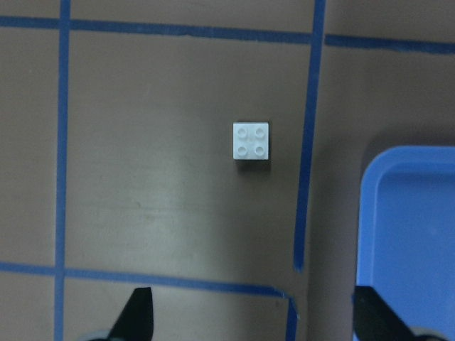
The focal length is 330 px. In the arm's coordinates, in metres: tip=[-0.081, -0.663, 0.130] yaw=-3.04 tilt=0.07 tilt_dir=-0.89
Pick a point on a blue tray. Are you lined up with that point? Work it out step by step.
Blue tray: pixel (407, 219)
Spot straight below the gripper: (249, 219)
Error right in the picture: about 0.151 m
Error up in the picture: about -0.001 m
Picture right, in the arm's axes = (cos(yaw), sin(yaw)) = (cos(-3.04), sin(-3.04)) = (-0.995, -0.101)
Picture up, in the arm's axes = (-sin(yaw), cos(yaw)) = (0.101, -0.995)
Move = error right * picture right + error up * picture up = 0.151 * (-0.995, -0.101) + (-0.001) * (0.101, -0.995) = (-0.150, -0.014) m
Target = tip + move = (-0.081, -0.663) + (-0.150, -0.014) = (-0.231, -0.677) m
Distance to move = sqrt((-0.150)^2 + (-0.014)^2) = 0.151 m
Lined up (within 0.02 m)? 0.151 >= 0.02, so no
